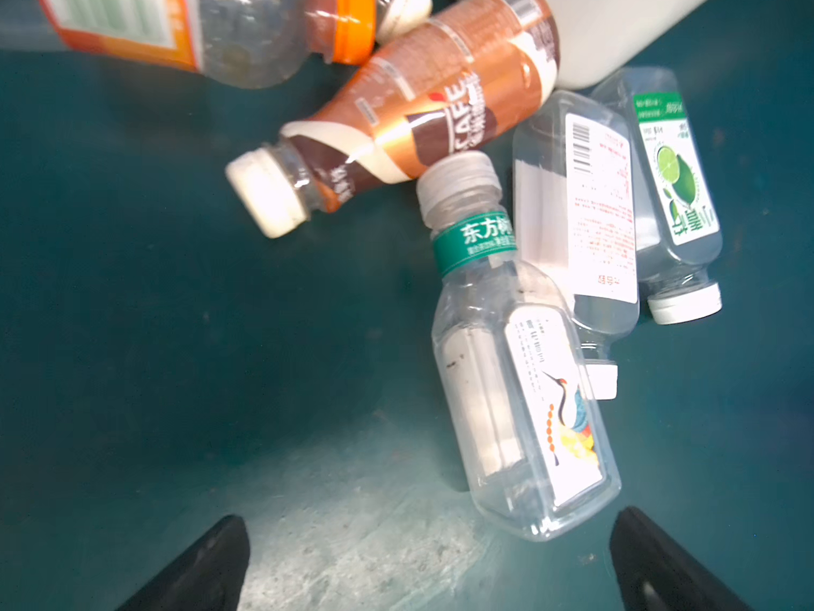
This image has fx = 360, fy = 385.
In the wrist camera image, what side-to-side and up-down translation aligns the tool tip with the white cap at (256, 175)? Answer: 0.065 metres to the left, then 0.070 metres up.
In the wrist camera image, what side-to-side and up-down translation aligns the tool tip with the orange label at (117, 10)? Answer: 0.094 metres to the left, then 0.117 metres up.
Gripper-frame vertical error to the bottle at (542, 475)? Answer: 0.032 metres down.
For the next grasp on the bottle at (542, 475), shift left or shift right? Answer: Right.
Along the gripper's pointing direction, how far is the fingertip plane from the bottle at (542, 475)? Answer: 0.041 metres.
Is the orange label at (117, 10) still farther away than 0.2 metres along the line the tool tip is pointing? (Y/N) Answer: N.
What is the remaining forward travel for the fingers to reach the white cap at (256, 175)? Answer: 0.089 metres.
